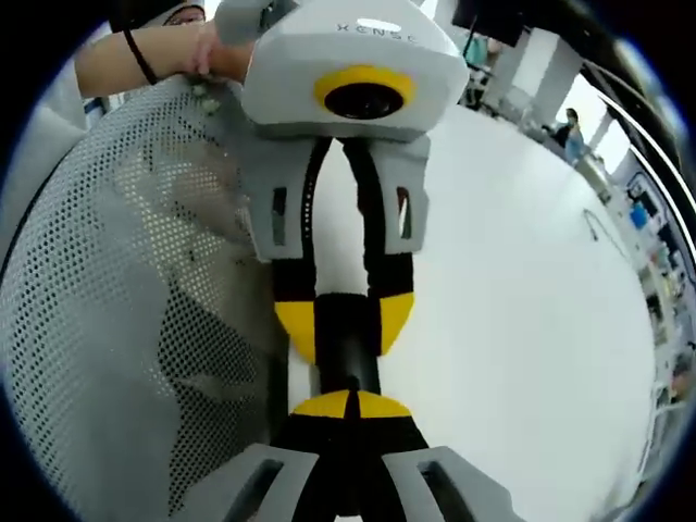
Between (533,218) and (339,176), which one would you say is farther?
(533,218)

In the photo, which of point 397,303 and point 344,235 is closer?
point 397,303

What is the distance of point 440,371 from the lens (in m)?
0.148

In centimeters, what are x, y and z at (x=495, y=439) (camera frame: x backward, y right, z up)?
(-12.2, 11.6, -12.6)

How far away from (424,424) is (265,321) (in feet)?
0.434

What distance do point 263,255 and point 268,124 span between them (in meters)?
0.058

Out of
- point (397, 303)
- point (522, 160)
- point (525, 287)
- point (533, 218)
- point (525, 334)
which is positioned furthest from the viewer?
point (522, 160)

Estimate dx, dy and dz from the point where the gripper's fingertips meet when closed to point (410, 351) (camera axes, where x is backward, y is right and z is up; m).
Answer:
(-0.025, 0.032, 0.006)

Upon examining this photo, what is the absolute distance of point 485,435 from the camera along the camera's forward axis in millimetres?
124

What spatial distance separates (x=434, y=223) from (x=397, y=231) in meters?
0.126

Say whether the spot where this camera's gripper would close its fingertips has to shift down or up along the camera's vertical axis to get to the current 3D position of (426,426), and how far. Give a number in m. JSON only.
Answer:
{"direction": "down", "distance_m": 0.044}

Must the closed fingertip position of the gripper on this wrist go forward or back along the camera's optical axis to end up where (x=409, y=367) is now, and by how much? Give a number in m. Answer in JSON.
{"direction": "forward", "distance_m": 0.020}

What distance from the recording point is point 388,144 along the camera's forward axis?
0.090 meters

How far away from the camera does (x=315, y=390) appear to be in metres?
0.131

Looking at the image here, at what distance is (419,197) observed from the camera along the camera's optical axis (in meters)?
0.103

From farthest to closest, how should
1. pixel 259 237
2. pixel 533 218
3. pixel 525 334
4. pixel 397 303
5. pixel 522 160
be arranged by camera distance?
pixel 522 160, pixel 533 218, pixel 525 334, pixel 397 303, pixel 259 237

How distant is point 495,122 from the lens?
19.21 inches

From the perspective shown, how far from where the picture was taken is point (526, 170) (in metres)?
0.342

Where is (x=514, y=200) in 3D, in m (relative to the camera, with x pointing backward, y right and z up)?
(-0.266, 0.249, 0.121)

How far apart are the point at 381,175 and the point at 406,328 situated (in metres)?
0.108

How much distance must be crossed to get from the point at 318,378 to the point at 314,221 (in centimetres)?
12.9

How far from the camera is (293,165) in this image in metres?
0.087

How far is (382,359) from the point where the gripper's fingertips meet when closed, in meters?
0.024

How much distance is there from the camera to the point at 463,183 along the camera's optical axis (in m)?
0.258

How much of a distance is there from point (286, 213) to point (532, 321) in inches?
9.25

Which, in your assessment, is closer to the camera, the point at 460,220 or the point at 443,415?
the point at 443,415

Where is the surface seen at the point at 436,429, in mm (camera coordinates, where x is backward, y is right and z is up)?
(-128, 60, -103)
